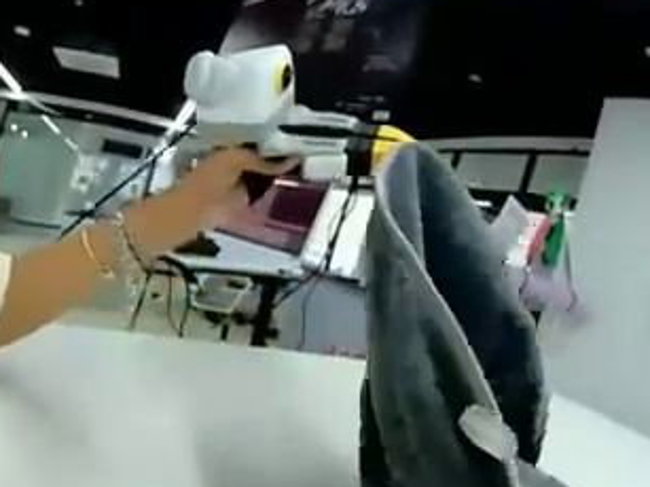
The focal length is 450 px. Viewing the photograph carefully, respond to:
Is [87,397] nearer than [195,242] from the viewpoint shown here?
Yes

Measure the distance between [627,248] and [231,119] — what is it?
2.75 metres

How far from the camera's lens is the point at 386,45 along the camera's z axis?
2.515ft

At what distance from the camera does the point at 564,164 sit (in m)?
3.66

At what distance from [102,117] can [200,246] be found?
19.883 ft

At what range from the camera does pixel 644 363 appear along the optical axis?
205.9cm

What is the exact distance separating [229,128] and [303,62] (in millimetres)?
620

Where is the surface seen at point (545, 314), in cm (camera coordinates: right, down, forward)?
(140.6, 41.7, 260.4)

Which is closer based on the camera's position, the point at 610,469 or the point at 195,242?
the point at 610,469

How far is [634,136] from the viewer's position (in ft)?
8.00

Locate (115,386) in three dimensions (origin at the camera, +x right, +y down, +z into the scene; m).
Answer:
(-0.230, 0.133, 0.425)

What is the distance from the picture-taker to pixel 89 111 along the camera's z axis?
217.72 inches

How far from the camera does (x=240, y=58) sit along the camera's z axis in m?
0.33

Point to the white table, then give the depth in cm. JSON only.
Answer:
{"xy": [85, 454], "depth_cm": 28.3}

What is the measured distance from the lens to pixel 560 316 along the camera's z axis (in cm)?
253.3

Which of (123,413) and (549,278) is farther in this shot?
(549,278)

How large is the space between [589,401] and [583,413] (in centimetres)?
185.4

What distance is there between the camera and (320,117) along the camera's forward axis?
0.39m
